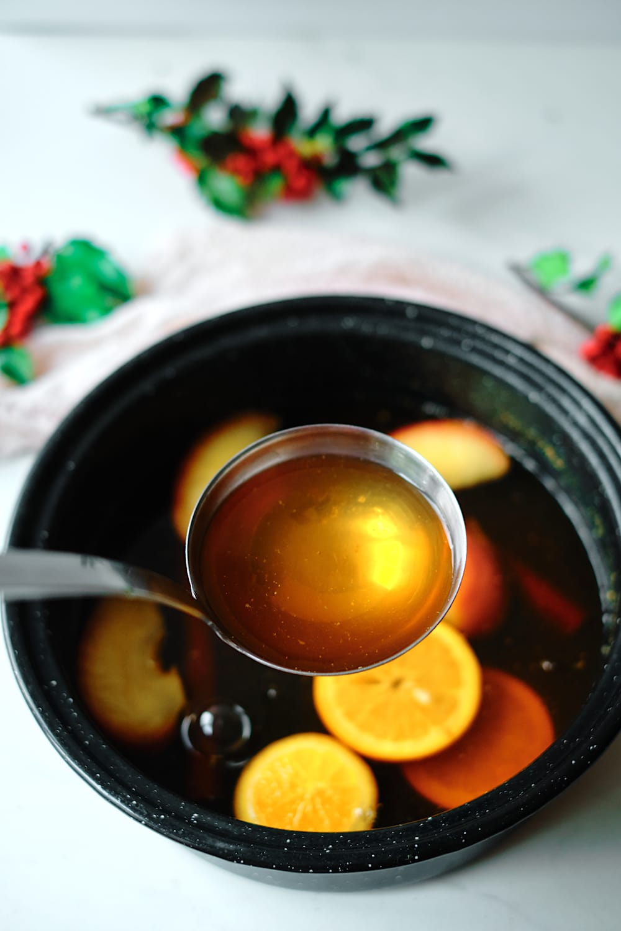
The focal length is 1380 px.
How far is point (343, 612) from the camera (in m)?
0.56
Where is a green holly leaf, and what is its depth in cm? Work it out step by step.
Position in the image: (84, 284)
Endpoints: (46, 316), (113, 260)
Span in pixels = sqrt((113 - 46)**2 + (316 - 260)**2) = 87 px
True span ~ 4.5 cm
Distance from the camera = focal length * true span / span in pixels = 1380 * 4.5 / 87 = 71.4 cm
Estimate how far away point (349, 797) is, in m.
0.58
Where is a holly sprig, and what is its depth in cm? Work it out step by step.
Position in the image: (274, 147)
Endpoints: (95, 111), (447, 167)
Span in pixels = sqrt((447 - 95)**2 + (167 - 111)**2) = 356 px
True span ~ 19.3 cm
Distance from the camera = focal length * true span / span in pixels = 1380 * 19.3 / 356 = 74.8 cm
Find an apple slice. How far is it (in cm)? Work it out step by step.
Position in the image: (130, 673)
Endpoints: (109, 599), (148, 748)
Span in pixels = sqrt((148 - 109)**2 + (748 - 599)**2) = 154 px
True span ~ 6.7 cm
Distance from the camera = focal length * true span / span in pixels = 1380 * 6.7 / 154 = 60.0 cm
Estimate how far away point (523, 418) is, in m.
0.65
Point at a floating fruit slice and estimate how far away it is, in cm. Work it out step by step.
Position in the image: (404, 700)
Endpoints: (326, 726), (479, 672)
Span in pixels = sqrt((479 - 326)**2 + (726 - 672)**2) = 162 px
True span ~ 7.0 cm
Distance from the camera = focal length * true span / span in pixels = 1380 * 7.0 / 162 = 59.6 cm
